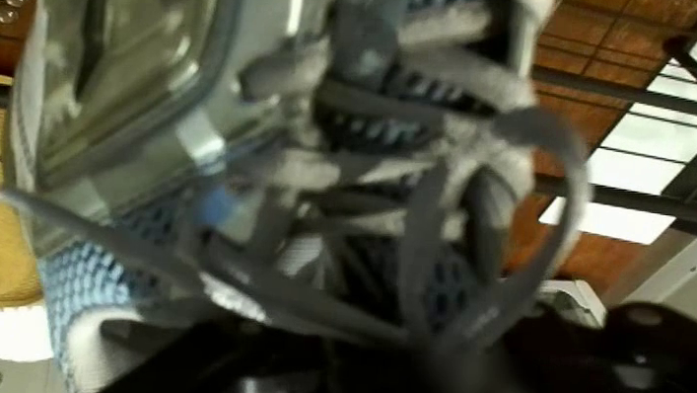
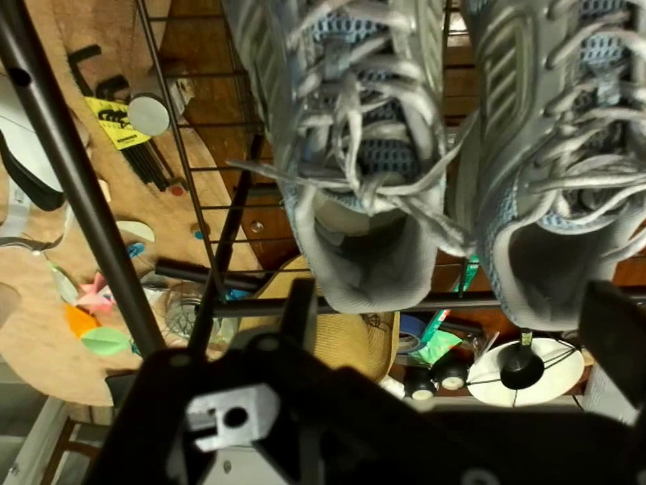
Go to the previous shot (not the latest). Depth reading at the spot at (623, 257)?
Maybe 111.3 cm.
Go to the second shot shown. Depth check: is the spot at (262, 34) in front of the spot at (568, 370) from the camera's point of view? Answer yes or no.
Yes
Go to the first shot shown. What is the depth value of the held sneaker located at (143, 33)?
10.7 cm from the camera.
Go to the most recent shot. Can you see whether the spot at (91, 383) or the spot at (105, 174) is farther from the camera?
The spot at (91, 383) is further.
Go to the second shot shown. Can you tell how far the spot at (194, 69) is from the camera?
About 57.8 cm from the camera.
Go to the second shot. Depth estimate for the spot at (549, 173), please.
18.6 cm or so.
